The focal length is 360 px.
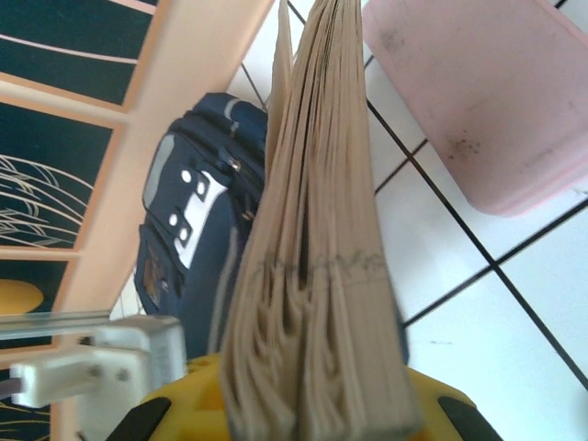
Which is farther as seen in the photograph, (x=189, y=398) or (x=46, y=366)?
(x=46, y=366)

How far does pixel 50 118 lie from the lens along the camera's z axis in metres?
0.497

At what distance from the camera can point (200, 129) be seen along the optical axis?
423 millimetres

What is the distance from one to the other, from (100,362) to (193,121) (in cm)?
32.9

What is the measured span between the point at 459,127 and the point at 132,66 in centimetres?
43.7

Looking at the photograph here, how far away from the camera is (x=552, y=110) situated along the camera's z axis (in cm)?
18.2

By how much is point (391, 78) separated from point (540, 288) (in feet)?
0.553

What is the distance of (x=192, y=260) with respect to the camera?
379mm

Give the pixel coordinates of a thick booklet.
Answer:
[317,230]

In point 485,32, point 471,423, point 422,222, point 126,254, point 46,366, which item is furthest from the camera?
point 126,254

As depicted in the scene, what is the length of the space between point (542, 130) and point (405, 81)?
3.88 inches

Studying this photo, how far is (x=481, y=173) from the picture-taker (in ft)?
0.677

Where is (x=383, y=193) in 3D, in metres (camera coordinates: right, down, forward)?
(0.073, -0.025, 0.294)

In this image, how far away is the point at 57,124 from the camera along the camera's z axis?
1.661ft

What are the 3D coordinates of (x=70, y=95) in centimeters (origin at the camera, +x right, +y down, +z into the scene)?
(-29.9, -17.3, 48.1)

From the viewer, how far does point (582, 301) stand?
19.0 centimetres

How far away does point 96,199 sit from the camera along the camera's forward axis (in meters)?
0.635

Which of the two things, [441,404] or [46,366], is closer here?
[441,404]
